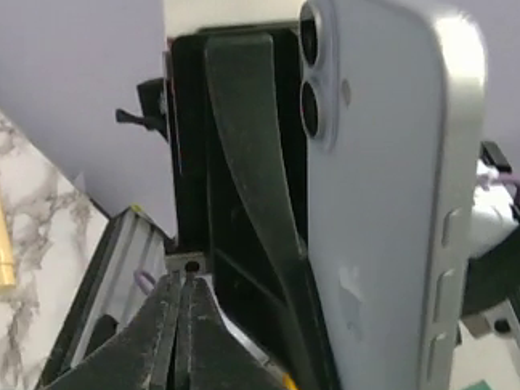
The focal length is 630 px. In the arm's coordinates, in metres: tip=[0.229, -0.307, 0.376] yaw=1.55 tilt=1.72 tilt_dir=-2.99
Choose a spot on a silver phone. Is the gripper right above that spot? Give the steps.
Silver phone: at (392, 61)
Where the gripper would land: (182, 292)
Offset right in the image ~ -0.022 m, ignoring height (the point only appears right of the landing spot because of the viewpoint)
Offset up in the image ~ -0.008 m, ignoring height (the point only appears above the landing spot because of the viewpoint)
Image right, in the arm's axes = (cos(yaw), sin(yaw)) = (cos(1.55), sin(1.55)) = (0.021, 1.000)
Image up, in the arm's axes = (-sin(yaw), cos(yaw)) = (-1.000, 0.021)
Move = offset right * image right + offset up * image up = -0.022 * (0.021, 1.000) + (-0.008) * (-1.000, 0.021) = (0.008, -0.022) m
Target = tip + move = (0.229, -0.307) + (0.008, -0.022) = (0.237, -0.329) m
Distance to move = sqrt(0.008**2 + (-0.022)**2) = 0.023 m
Lined up (within 0.02 m)? 0.023 >= 0.02, so no
